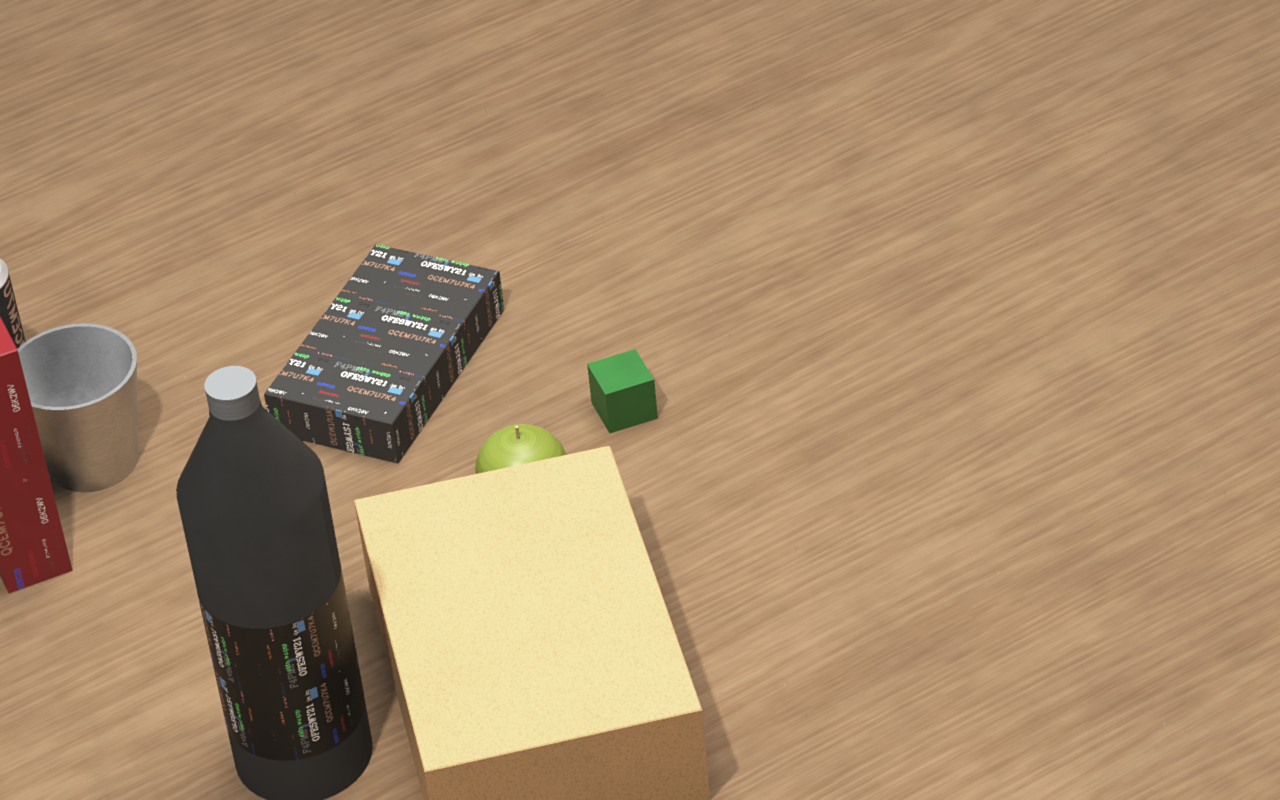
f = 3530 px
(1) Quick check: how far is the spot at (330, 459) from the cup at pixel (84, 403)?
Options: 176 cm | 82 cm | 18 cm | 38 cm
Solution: 18 cm
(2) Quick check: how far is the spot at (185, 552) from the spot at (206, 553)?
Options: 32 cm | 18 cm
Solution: 32 cm
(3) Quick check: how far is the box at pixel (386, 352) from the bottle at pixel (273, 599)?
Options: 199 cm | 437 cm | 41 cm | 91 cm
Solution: 41 cm
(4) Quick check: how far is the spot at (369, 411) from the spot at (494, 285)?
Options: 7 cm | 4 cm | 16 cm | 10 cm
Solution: 16 cm
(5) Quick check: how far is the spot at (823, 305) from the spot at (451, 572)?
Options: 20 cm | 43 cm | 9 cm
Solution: 43 cm
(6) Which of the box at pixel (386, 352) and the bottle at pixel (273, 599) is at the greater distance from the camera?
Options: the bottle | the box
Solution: the box
